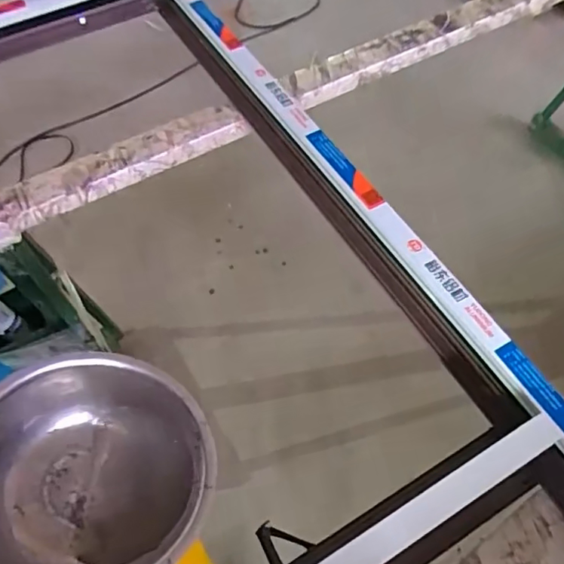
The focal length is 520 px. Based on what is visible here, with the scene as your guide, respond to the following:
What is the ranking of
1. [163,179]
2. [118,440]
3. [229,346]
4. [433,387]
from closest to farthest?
1. [118,440]
2. [433,387]
3. [229,346]
4. [163,179]

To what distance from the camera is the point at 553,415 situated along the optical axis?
1.591ft

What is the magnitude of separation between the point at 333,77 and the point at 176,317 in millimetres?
906

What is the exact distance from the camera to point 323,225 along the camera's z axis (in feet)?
5.475

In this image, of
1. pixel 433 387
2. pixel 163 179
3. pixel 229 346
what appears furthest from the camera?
pixel 163 179

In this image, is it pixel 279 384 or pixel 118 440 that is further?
pixel 279 384

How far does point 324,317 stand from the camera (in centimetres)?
157.4

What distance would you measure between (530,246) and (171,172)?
4.007 feet

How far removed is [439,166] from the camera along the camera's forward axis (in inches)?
68.92

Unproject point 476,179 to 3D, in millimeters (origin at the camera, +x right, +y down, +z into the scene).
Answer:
(671, -348, 1765)

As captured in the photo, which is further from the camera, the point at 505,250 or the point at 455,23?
the point at 505,250

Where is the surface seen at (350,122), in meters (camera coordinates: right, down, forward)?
(0.222, -0.492, 1.646)

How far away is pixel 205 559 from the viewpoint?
117.7 cm

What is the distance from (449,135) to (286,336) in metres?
0.850

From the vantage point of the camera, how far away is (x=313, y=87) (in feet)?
2.940

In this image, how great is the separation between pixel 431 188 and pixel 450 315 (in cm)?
130.3

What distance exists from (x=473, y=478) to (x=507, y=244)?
149.0cm

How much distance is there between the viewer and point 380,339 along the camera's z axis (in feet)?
4.869

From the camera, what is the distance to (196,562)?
3.852 feet

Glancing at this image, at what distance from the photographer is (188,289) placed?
162.4 centimetres

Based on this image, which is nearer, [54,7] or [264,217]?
[54,7]

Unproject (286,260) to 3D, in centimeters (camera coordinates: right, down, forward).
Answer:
(2.4, -6.6, 168.7)

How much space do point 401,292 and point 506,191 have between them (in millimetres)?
1339
